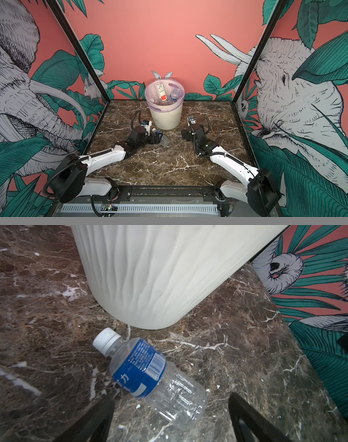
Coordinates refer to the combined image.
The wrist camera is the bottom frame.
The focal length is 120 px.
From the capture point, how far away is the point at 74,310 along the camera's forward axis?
19.4cm

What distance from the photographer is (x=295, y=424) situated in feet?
0.968

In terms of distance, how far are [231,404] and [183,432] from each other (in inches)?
5.51

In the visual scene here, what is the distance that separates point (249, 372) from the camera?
0.300 m

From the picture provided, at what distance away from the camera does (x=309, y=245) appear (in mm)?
478

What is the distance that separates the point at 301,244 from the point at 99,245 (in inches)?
29.84

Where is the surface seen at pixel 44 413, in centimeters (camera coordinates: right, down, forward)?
(-14.4, 9.0, 13.9)

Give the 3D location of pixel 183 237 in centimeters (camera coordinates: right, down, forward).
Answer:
(0.9, -5.8, 8.2)

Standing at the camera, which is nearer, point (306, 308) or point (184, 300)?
point (184, 300)

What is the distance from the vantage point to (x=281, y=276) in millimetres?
560

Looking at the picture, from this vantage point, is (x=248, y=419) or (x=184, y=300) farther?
(x=184, y=300)

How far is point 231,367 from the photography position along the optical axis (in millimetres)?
284

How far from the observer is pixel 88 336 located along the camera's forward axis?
0.187m

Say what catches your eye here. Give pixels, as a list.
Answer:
- clear plastic bottle (150,375)

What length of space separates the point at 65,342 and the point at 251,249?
0.800 ft

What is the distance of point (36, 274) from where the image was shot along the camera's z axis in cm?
19.1

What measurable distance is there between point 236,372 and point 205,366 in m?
0.089

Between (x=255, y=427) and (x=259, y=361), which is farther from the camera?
(x=259, y=361)
